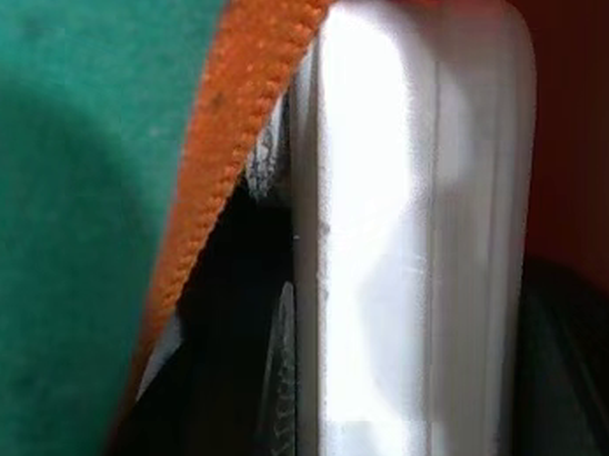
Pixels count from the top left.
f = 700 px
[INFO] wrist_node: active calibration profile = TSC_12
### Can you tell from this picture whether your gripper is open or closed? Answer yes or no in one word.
No

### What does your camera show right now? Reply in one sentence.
It is a blurry close-up of a shiny white object with rounded corners, next to a green surface with an orange textured edge, with dark and reddish areas around them.

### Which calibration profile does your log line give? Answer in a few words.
Profile TSC_12

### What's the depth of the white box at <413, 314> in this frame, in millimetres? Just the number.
74

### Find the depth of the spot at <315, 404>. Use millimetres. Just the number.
78

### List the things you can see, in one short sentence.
I see a glossy white object, a green surface, an orange textured strip and a dark reddish background.

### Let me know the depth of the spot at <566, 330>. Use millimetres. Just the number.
68

